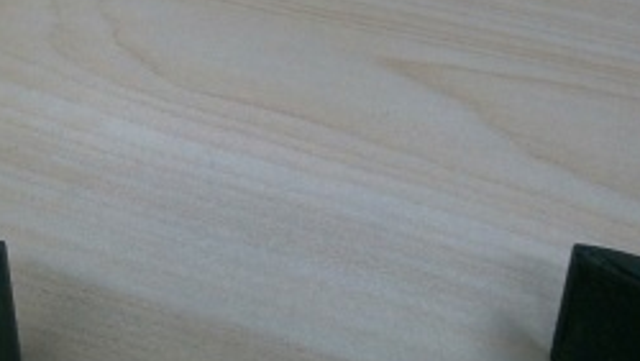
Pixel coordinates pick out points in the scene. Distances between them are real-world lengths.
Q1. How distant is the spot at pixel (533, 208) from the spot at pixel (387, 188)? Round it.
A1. 1 inch

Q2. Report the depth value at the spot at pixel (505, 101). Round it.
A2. 5 inches

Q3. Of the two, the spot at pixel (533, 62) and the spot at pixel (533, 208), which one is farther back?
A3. the spot at pixel (533, 62)

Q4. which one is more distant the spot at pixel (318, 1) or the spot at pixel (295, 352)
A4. the spot at pixel (318, 1)

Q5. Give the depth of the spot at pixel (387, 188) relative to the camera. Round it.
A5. 5 inches

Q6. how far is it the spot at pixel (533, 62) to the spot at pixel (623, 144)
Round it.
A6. 1 inch

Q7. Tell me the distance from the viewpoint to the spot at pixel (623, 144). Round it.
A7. 5 inches

